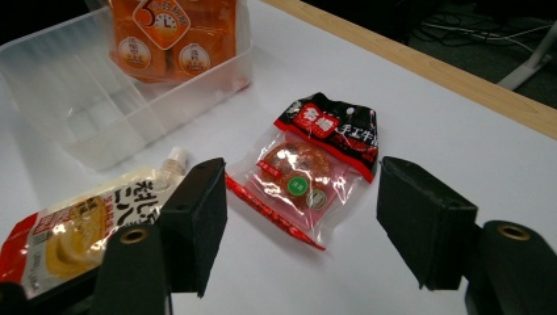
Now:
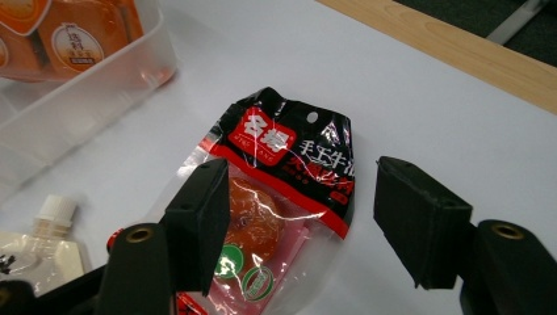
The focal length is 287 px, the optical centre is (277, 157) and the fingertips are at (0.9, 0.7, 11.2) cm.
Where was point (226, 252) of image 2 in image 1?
[296, 181]
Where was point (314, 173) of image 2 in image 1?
[351, 143]
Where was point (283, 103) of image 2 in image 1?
[330, 102]
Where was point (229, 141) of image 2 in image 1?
[293, 122]
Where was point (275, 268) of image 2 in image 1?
[327, 193]
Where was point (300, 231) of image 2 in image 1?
[342, 174]
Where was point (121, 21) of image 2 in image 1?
[225, 45]
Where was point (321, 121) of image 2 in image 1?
[356, 113]
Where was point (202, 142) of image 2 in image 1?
[276, 122]
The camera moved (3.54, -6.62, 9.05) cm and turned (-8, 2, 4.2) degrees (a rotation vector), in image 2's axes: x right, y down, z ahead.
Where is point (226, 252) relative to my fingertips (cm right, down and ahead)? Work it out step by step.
In image 1: (296, 181)
Lens distortion: small
Corrected for the turn = (296, 181) rotated by (8, -2, -4.2) degrees = (286, 140)
Parallax in y = 140 - 252 = -112 px
Pixels from centre = 140 - 157 = -17 px
Depth = (focal length * move down - pixels from centre * move ahead) / parallax = (287 * (-6.62) - (-17) * 9.05) / (-112) = (-1899.94 - (-153.85)) / (-112) = -1746.09 / (-112) = 15.6 cm
Right of the camera = (x - centre x) * depth / focal length = (226 - 277) * 15.6 / 287 = -2.8 cm
Down from the camera = (y - centre y) * depth / focal length = (252 - 157) * 15.6 / 287 = 5.2 cm
Offset = (right, down, depth) - fingertips = (-2.8, 5.2, 15.6) - (0.9, 0.7, 11.2) = (-3.7, 4.5, 4.4) cm
Is that point where the fingertips would close? no
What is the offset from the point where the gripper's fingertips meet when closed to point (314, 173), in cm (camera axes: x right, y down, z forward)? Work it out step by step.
In image 1: (351, 143)
Lens distortion: small
Corrected for the turn = (351, 143) rotated by (8, -2, -4.2) degrees = (339, 97)
Parallax in y = 97 - 173 = -76 px
Pixels from centre = 97 - 157 = -60 px
Depth = (focal length * move down - pixels from centre * move ahead) / parallax = (287 * (-6.62) - (-60) * 9.05) / (-76) = (-1899.94 - (-543)) / (-76) = -1356.94 / (-76) = 17.9 cm
Right of the camera = (x - centre x) * depth / focal length = (314 - 277) * 17.9 / 287 = 2.3 cm
Down from the camera = (y - centre y) * depth / focal length = (173 - 157) * 17.9 / 287 = 1.0 cm
Offset = (right, down, depth) - fingertips = (2.3, 1.0, 17.9) - (0.9, 0.7, 11.2) = (1.4, 0.3, 6.7) cm
Is that point where the fingertips would close? no
